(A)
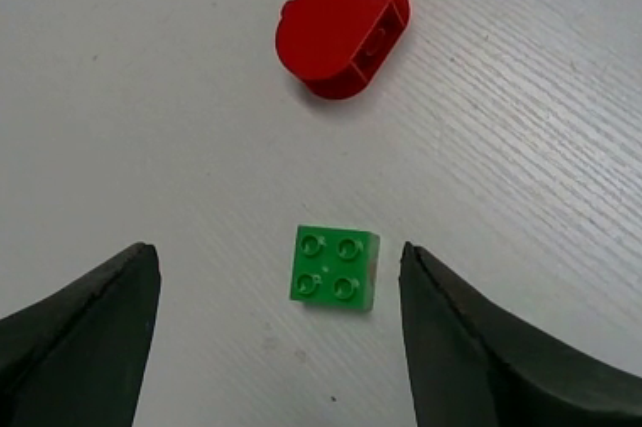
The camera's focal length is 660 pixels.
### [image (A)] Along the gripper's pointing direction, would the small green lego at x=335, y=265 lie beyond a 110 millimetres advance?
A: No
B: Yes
A: No

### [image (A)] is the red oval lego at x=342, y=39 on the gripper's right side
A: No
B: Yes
B: Yes

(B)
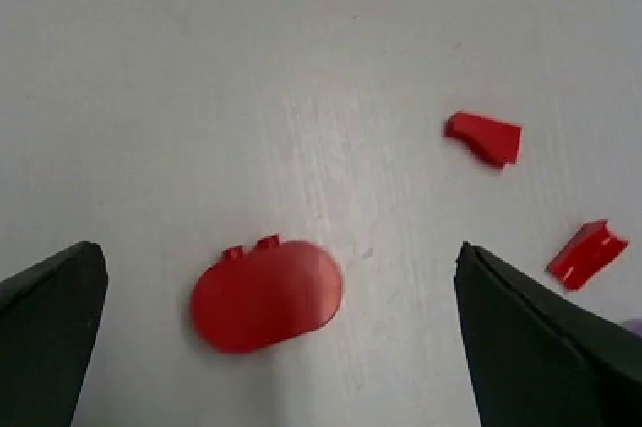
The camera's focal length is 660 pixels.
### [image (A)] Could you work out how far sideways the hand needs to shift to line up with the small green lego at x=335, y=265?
18 millimetres to the right.

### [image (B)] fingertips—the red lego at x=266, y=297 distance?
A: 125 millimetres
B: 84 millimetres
A: 125 millimetres

